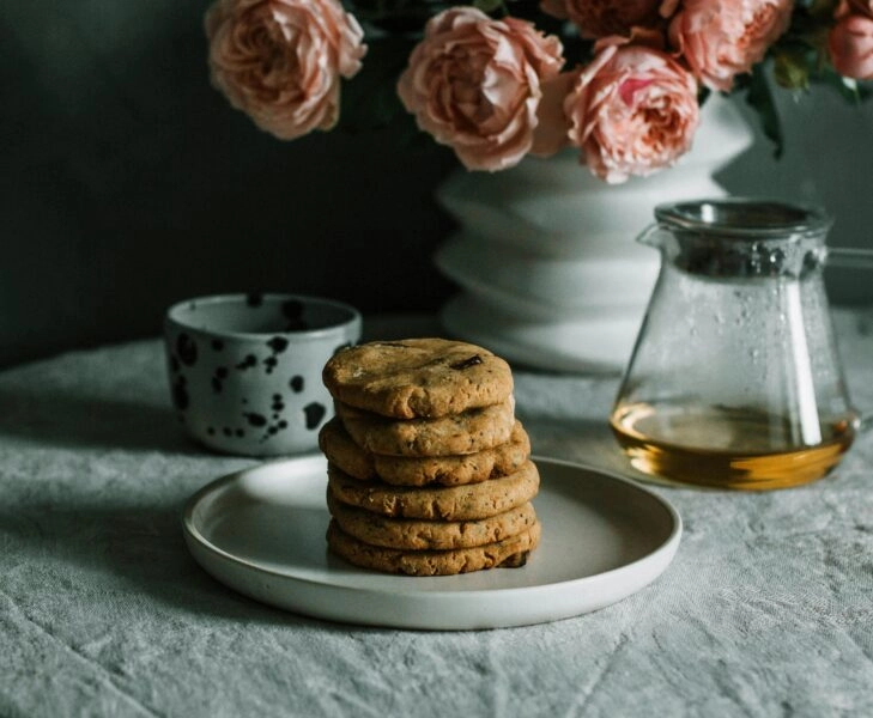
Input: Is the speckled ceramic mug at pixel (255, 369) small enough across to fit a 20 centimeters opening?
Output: yes
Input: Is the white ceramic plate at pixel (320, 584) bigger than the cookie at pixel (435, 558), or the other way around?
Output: the white ceramic plate
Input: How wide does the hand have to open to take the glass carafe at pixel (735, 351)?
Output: around 8.1 centimeters
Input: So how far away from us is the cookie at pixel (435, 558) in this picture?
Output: around 70.1 centimeters
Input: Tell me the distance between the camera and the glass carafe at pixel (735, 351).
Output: around 81.7 centimeters
